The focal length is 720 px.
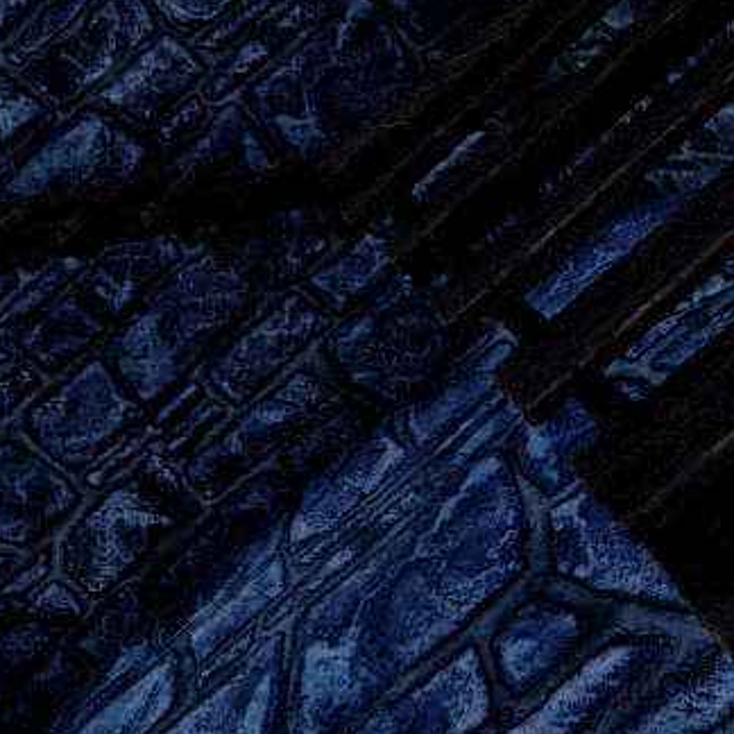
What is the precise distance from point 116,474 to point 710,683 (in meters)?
4.22

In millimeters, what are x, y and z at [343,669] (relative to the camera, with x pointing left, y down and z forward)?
(122, 1361, 3687)

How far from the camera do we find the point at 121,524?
5.61 metres

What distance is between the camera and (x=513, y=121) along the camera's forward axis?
4.97 metres

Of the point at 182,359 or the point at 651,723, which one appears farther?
the point at 182,359

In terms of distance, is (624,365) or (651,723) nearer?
(651,723)

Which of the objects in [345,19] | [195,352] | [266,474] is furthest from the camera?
[266,474]

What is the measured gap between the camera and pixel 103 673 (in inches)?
226

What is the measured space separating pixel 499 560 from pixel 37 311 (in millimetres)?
3549

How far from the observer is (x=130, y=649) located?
226 inches

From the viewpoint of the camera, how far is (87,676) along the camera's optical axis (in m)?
5.94

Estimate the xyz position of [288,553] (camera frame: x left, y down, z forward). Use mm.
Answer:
(523, 1164, 5007)

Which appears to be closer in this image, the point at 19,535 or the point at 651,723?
the point at 651,723

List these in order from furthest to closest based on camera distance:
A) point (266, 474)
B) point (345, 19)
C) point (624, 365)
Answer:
point (266, 474), point (345, 19), point (624, 365)

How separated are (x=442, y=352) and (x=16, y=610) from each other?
372 cm

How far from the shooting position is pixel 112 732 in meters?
4.93

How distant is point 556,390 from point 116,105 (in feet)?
12.9

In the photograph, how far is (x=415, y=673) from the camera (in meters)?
3.31

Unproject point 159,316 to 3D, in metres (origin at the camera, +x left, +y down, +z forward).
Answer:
(1.49, -0.39, 5.14)

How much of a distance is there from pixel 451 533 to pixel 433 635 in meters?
0.57

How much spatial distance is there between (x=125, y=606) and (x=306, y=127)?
12.5 feet

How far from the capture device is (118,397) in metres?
5.30

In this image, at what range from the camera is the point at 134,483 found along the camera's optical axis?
217 inches
